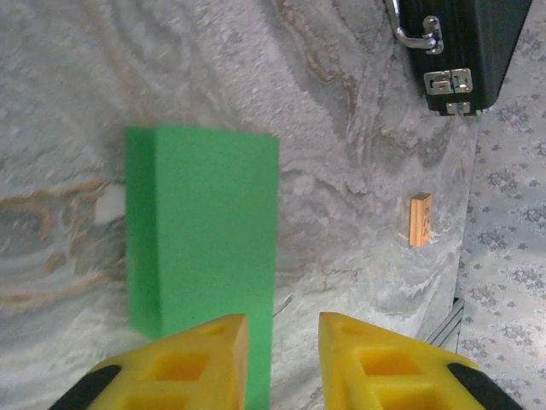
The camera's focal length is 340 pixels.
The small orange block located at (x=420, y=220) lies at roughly 39.5 centimetres from the camera.
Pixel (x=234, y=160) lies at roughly 18.4 centimetres from the camera.
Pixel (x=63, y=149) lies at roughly 13.4 centimetres from the camera.
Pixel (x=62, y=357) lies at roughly 14.7 centimetres from the camera.
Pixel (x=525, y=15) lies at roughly 36.4 centimetres from the camera.
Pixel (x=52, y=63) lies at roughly 12.6 centimetres from the camera.
